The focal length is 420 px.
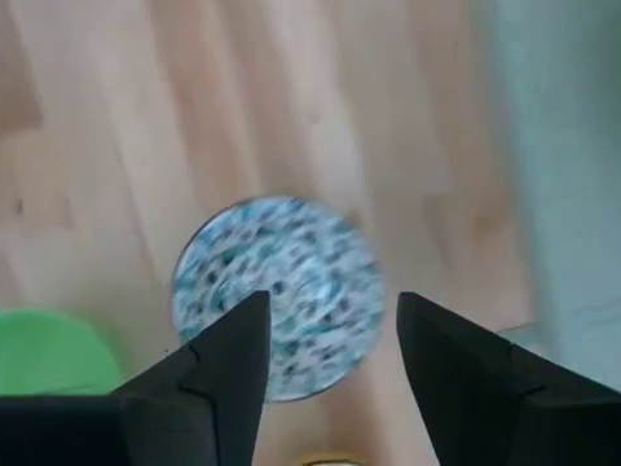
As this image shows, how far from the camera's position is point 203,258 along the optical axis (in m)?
0.245

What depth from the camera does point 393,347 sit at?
30.3cm

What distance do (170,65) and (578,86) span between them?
0.289 metres

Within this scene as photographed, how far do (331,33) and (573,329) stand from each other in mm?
275

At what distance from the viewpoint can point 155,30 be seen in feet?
0.936

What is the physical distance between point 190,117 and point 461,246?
21.1cm

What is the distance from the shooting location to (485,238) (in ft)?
1.004

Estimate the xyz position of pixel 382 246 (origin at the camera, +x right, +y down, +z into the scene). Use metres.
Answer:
(0.050, 0.010, 0.301)

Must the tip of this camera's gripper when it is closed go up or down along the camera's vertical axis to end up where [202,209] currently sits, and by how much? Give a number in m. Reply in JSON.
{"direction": "up", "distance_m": 0.036}

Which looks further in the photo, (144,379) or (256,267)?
(256,267)

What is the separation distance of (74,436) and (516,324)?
326 millimetres

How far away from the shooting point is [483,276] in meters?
0.307

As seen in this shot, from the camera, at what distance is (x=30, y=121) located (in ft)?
0.921

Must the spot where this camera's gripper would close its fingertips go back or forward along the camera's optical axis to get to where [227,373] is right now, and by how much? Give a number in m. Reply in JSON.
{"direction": "back", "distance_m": 0.044}

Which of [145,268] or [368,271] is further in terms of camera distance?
[145,268]

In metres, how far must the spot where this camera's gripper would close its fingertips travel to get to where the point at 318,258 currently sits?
0.153

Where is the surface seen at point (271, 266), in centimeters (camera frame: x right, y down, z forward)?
(-2.6, 2.1, 26.9)

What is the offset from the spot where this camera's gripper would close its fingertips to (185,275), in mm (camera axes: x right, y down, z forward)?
(-78, 4, 130)

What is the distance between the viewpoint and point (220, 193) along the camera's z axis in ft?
0.957

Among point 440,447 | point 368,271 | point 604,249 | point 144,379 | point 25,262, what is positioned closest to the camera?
point 144,379

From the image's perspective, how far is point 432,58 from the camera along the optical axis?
299mm

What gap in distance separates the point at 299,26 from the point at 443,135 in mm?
125

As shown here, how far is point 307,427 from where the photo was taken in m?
0.301

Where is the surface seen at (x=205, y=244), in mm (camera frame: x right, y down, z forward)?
(-61, 6, 241)

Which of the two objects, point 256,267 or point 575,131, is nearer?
point 256,267

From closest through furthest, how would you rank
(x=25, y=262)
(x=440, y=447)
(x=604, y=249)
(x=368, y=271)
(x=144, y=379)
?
(x=144, y=379) → (x=440, y=447) → (x=368, y=271) → (x=25, y=262) → (x=604, y=249)

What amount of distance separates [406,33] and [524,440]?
0.295 meters
